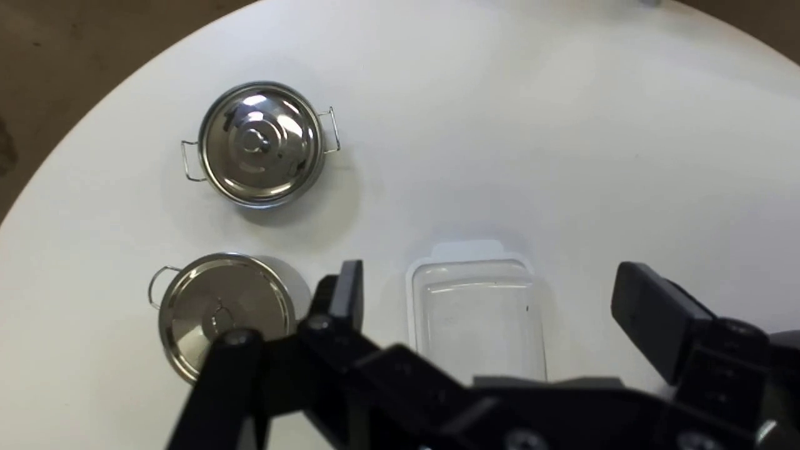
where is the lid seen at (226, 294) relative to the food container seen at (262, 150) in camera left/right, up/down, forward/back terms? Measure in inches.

Left: 0.5 in / down: 4.3 in / back: 1.7 in

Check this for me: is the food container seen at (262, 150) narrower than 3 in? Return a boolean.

False

